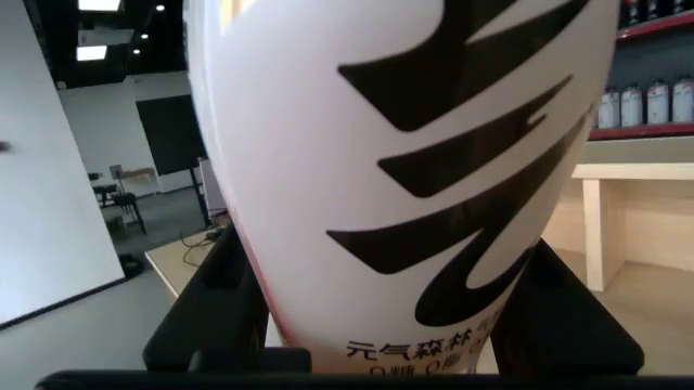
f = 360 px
Operator: Tell me the distance from the camera to the spot at (662,63).
Robot: about 164.3 cm
Operator: Please tell me whether the spot at (651,321) or the spot at (669,228) is farther from the camera.
Robot: the spot at (669,228)
Operator: If you measured straight from the spot at (651,321) to the spot at (668,261) with a ruler, what would you get?
Robot: about 12.6 cm
Operator: Which is farther out, the spot at (629,129) or the spot at (668,261)?
Robot: the spot at (629,129)
Operator: What's the distance to the spot at (573,195) from the camera position?
Robot: about 51.3 cm
Operator: Less than 360 cm from the camera: is that where the spot at (655,78) is? Answer yes or no.
Robot: yes
Operator: Next, the distance between the spot at (669,228) and the spot at (629,129).
Robot: about 157.9 cm
Operator: Report the point-to-point distance between the spot at (662,63) and the spot at (655,78).
Robot: about 7.0 cm
